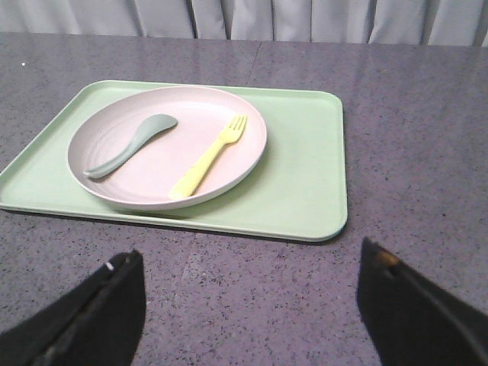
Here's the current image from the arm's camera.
Operator: Determine the left-right offset of the yellow fork at x=187, y=184 from the fingertips.
Robot: Just about 6.3 centimetres to the left.
Operator: Estimate the distance between the camera and the yellow fork at x=187, y=184.
Robot: Estimated at 40.2 centimetres.
